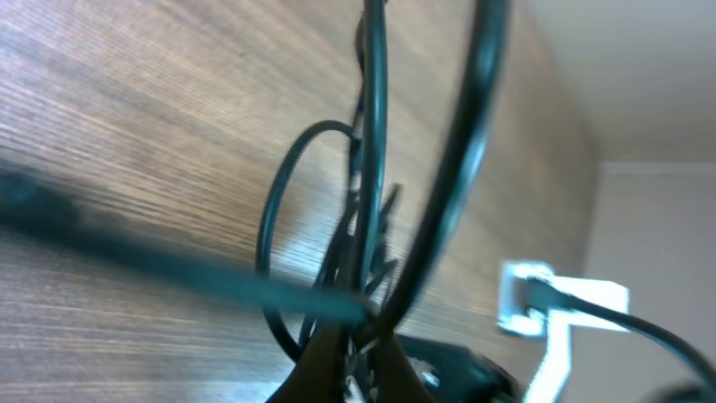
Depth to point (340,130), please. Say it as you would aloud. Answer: eleven inches
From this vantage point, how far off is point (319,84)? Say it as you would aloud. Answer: ten inches
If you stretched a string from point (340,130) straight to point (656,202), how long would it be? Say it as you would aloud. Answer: twenty-nine inches
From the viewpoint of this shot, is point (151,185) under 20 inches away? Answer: yep
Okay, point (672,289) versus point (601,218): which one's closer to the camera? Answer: point (672,289)
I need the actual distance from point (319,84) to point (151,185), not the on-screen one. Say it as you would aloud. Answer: five inches
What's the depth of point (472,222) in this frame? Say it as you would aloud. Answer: sixteen inches
